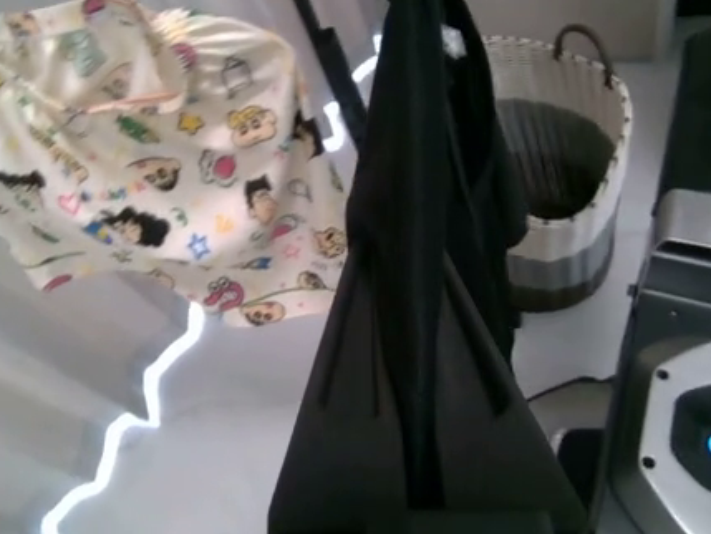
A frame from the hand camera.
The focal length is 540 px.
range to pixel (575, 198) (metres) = 1.27
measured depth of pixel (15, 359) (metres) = 1.23
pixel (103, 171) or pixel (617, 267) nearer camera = pixel (103, 171)
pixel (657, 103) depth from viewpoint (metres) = 1.52
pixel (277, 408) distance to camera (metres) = 1.34
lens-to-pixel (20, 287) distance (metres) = 1.20
